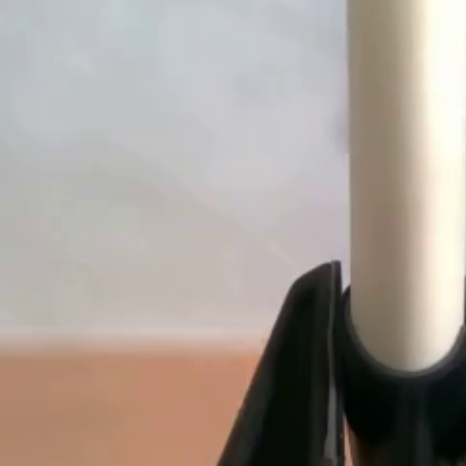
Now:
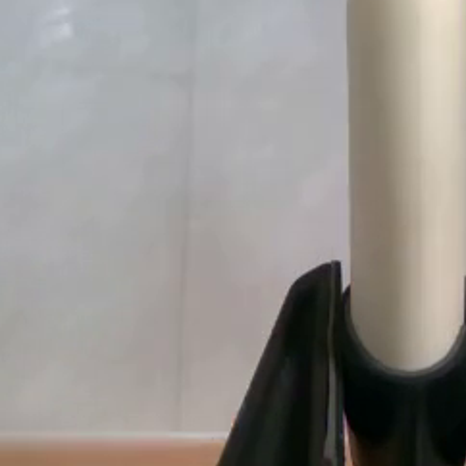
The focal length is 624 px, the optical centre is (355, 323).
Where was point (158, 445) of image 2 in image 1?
out of view
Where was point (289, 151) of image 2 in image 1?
[57, 26]
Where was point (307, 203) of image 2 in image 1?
[76, 91]
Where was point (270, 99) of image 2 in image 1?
out of view
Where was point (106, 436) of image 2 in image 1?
out of view
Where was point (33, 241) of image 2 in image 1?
out of view
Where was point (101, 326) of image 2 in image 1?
out of view
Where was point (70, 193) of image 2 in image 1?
out of view
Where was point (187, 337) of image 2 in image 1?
out of view
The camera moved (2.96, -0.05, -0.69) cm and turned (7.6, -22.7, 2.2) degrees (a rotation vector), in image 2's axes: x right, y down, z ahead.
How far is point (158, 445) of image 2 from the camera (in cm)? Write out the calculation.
In image 1: out of view, so can't triangulate
Estimated depth ~ 70.5 cm
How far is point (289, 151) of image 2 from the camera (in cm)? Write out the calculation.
In image 1: (57, 26)
Lens distortion: too large to triangulate
Estimated depth ~ 61.2 cm
